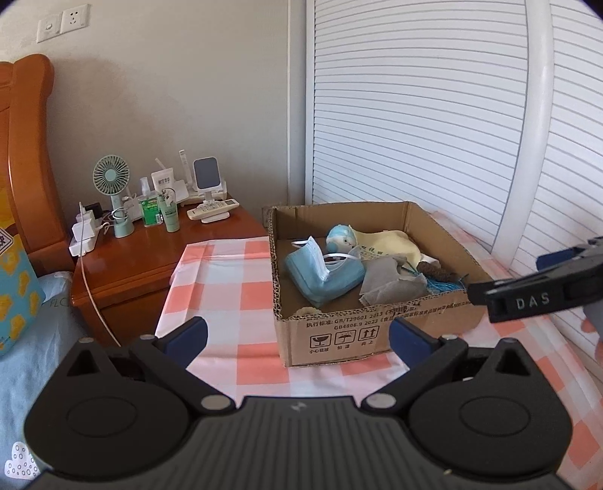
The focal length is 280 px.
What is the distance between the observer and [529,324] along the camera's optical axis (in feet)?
0.95

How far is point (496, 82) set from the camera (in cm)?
35.3

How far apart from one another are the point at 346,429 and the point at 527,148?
0.51 metres

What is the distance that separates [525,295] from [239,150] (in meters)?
0.93

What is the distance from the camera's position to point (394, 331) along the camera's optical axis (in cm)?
12.4

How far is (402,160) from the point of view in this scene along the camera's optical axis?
0.64m

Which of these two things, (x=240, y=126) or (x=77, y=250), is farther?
(x=240, y=126)

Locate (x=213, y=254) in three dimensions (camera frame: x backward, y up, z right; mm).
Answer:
(-452, -4, -140)

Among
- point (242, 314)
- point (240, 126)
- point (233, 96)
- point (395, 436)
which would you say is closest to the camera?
point (395, 436)

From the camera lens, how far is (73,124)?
558mm

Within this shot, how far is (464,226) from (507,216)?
0.436 ft

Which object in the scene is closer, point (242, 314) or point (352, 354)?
point (352, 354)

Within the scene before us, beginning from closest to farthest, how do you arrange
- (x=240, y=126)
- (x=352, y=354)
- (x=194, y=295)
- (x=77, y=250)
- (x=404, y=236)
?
(x=352, y=354), (x=194, y=295), (x=404, y=236), (x=77, y=250), (x=240, y=126)

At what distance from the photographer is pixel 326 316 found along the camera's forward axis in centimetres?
23.6

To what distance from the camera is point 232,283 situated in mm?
394

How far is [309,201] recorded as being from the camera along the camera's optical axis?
1.09 meters

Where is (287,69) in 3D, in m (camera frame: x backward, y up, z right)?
(-0.826, 0.633, -0.035)

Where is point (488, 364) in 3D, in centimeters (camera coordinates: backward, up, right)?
(-6.5, -3.4, 5.7)

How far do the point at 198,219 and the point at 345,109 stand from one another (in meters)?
0.53

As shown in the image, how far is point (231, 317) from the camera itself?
1.103 feet

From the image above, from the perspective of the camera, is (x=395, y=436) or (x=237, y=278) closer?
(x=395, y=436)

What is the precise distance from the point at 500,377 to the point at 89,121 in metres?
0.95

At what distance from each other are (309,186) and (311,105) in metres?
0.31
